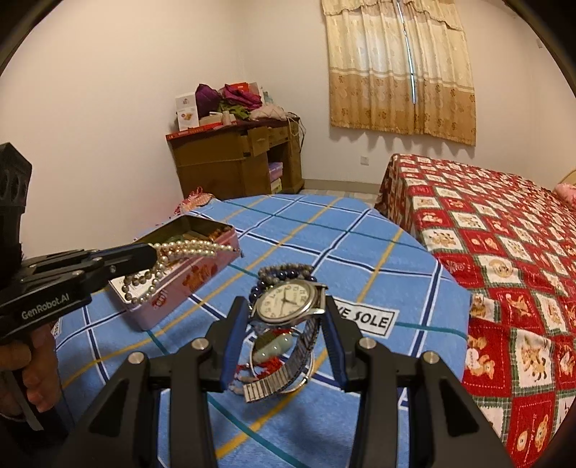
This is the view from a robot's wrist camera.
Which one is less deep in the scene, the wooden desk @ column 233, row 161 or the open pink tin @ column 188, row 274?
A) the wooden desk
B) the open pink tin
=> B
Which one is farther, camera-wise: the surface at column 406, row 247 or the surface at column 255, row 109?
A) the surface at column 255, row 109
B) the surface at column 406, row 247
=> A
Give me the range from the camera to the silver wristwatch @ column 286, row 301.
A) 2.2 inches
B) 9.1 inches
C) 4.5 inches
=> C
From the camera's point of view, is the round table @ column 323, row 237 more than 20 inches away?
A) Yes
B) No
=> B
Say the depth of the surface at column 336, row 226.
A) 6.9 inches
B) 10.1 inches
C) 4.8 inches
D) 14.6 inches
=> D
